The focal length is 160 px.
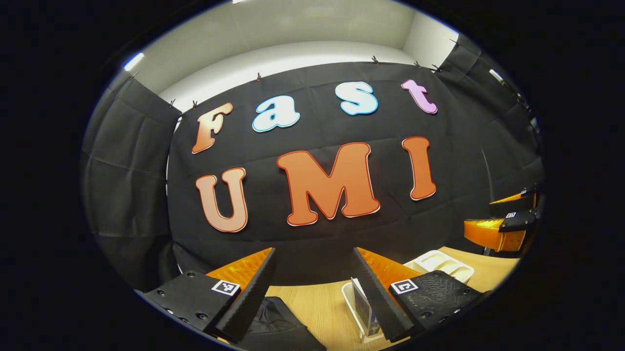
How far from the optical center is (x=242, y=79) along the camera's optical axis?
75.9 cm

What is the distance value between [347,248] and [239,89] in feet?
3.671

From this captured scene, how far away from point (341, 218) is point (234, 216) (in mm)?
489

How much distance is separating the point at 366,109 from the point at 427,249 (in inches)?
33.43

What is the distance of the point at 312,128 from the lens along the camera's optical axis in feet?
2.072

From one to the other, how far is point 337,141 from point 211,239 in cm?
86.3

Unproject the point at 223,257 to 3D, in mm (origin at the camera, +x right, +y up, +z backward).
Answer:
(-491, -492, -666)

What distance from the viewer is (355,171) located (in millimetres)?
608

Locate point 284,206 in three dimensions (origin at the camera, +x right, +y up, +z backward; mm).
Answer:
(-112, -129, -629)

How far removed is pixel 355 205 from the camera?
0.608m

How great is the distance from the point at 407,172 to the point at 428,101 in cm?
53.5

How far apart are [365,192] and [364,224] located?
0.162 metres

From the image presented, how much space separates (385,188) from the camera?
0.607 metres

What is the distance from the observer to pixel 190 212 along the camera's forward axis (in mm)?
689

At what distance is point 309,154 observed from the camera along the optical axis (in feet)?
2.027

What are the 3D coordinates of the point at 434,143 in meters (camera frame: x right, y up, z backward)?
(0.601, 0.203, -0.570)

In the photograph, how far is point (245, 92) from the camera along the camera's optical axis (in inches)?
27.50

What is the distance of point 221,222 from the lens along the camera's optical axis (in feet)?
2.176
